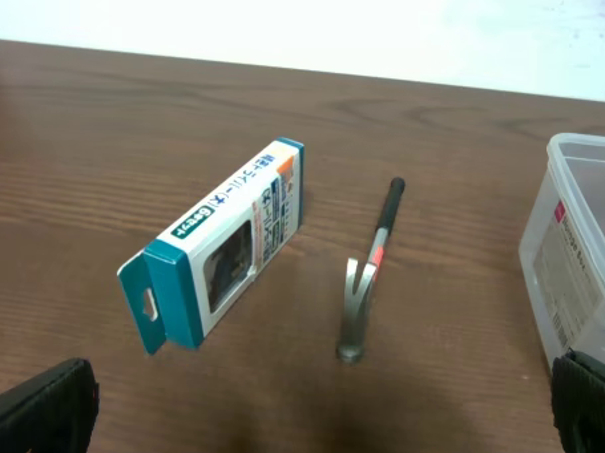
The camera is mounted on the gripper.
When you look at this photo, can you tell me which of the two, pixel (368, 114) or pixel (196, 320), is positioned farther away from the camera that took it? pixel (368, 114)
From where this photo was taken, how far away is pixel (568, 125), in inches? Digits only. 20
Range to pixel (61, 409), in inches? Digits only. 3
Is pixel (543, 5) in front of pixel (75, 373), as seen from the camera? No
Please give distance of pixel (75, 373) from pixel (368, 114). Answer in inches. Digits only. 18
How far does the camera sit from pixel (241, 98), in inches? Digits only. 21
